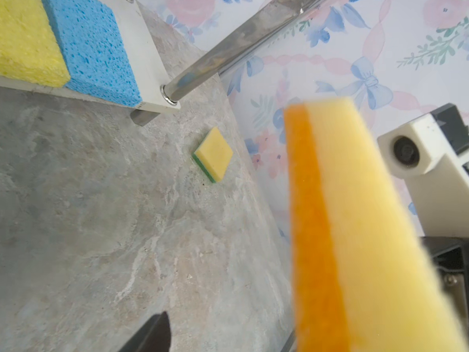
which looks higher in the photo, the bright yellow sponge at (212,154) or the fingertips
In the photo, the bright yellow sponge at (212,154) appears higher than the fingertips.
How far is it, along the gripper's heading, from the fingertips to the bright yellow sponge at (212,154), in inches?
Still 16.5 in.
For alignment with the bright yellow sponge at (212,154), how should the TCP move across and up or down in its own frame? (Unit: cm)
You'd move 9.7 cm left and 11.1 cm down.
